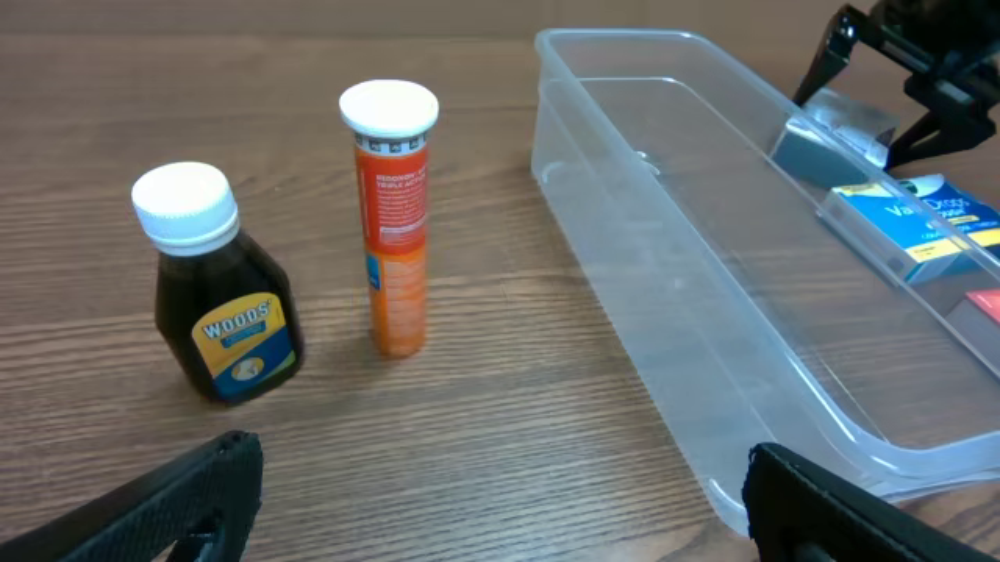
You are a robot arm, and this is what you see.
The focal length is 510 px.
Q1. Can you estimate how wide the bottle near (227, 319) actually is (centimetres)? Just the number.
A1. 4.4

